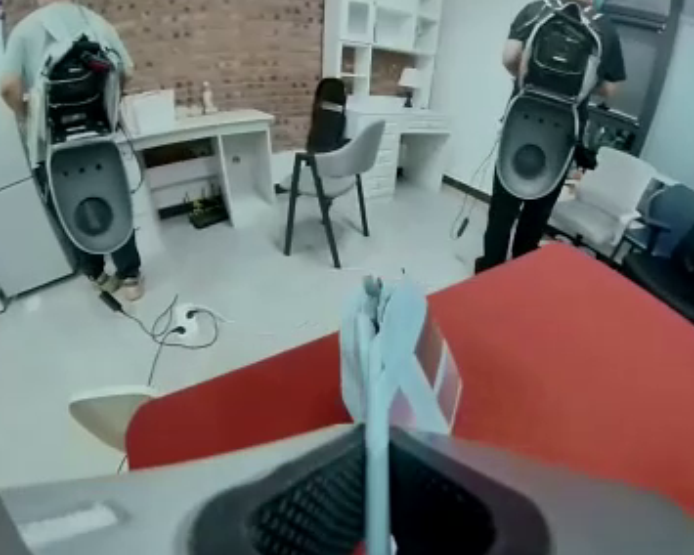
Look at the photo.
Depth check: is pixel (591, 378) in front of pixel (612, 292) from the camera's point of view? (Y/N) Y
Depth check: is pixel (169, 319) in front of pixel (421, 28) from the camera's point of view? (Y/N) Y
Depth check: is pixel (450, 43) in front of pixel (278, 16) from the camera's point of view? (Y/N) N
